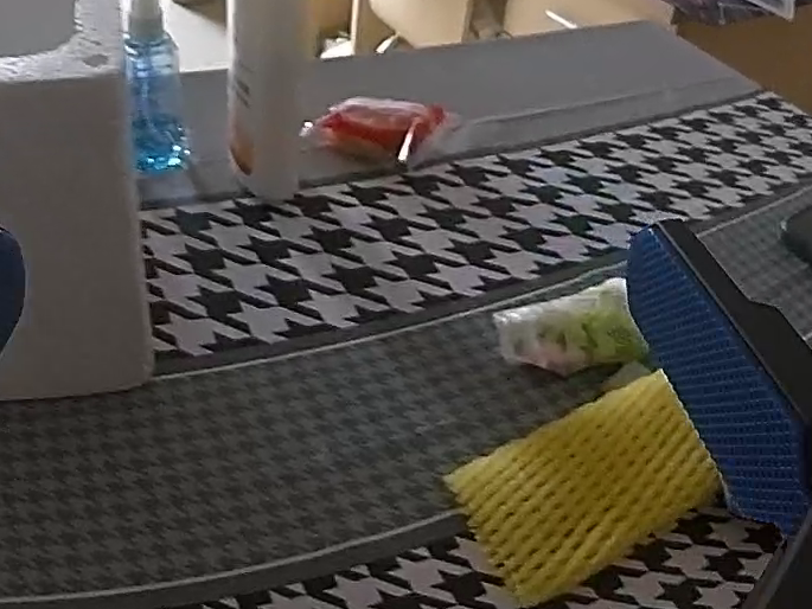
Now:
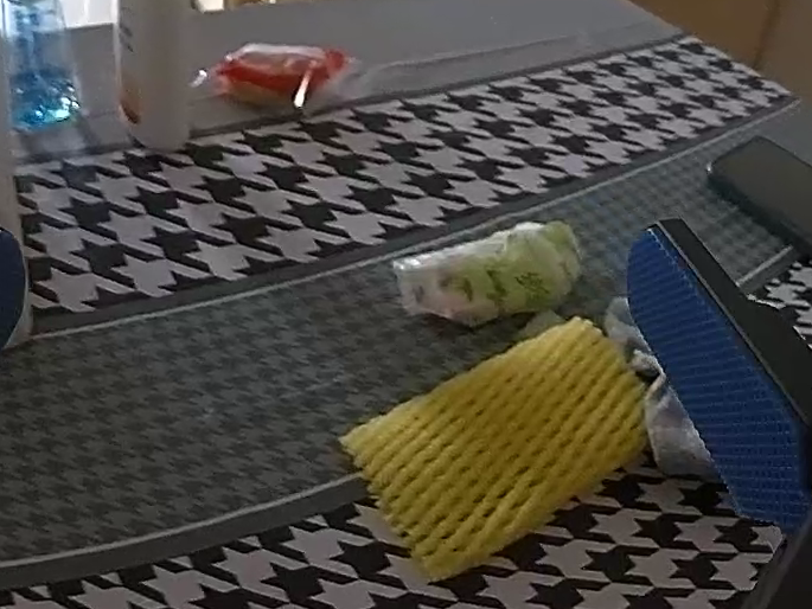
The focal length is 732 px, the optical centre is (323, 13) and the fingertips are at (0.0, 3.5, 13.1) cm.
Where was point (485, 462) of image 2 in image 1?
[575, 500]
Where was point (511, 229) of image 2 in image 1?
[602, 283]
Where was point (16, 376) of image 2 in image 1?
[137, 415]
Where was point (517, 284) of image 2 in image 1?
[607, 337]
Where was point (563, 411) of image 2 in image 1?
[647, 455]
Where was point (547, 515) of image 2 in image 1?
[626, 549]
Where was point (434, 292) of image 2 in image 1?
[532, 343]
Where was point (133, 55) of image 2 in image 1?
[249, 110]
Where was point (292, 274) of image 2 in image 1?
[398, 323]
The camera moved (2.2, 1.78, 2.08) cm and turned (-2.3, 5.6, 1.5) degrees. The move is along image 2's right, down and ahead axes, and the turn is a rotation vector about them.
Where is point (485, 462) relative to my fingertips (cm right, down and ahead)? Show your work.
In image 1: (575, 500)
Lens distortion: too large to triangulate
Estimated depth: about 21.4 cm
Right of the camera: about 5.6 cm
Down from the camera: about 15.5 cm
From the fingertips = (right, down, depth) - fingertips = (5.6, 15.5, 21.4) - (0.0, 3.5, 13.1) = (5.6, 12.0, 8.3) cm
Between the fingers? no
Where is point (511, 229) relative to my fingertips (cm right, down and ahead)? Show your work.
In image 1: (602, 283)
Lens distortion: too large to triangulate
Estimated depth: about 33.9 cm
Right of the camera: about 9.2 cm
Down from the camera: about 10.6 cm
From the fingertips = (right, down, depth) - fingertips = (9.2, 10.6, 33.9) - (0.0, 3.5, 13.1) = (9.2, 7.1, 20.8) cm
Between the fingers? no
